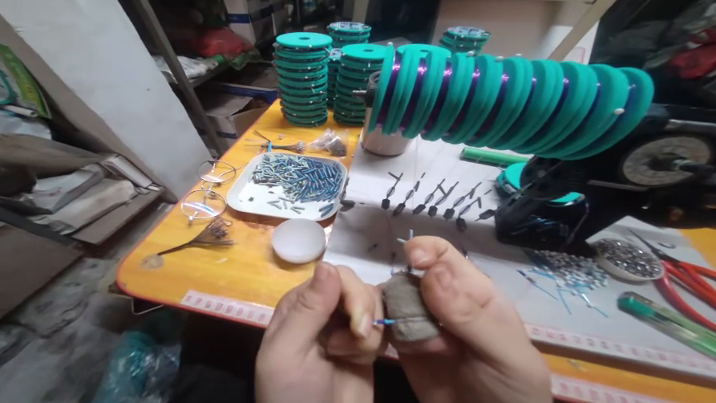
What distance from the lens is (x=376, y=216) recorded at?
0.996 feet

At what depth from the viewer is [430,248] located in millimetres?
141

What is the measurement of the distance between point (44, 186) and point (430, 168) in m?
0.982

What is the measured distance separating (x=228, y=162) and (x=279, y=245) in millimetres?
198

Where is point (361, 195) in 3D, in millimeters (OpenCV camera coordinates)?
(2, -11, 317)

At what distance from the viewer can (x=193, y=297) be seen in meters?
0.230

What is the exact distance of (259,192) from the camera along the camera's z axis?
1.045ft

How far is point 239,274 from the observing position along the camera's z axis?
0.250 meters

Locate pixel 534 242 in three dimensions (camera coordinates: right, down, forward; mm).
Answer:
(181, 54, 307)

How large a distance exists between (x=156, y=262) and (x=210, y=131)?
968 millimetres

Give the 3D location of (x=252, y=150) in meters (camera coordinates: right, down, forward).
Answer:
(-0.162, -0.104, 0.365)

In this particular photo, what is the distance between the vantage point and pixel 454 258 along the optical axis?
0.527 feet

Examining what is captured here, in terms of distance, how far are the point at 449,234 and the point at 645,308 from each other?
166 millimetres

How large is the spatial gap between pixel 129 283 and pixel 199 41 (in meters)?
1.248

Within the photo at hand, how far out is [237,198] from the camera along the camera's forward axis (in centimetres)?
30.7

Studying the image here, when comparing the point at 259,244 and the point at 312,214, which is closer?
the point at 259,244

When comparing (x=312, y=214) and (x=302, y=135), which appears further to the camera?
(x=302, y=135)

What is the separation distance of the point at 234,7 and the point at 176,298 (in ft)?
4.532

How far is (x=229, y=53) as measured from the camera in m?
0.877

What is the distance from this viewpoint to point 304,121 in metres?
0.420
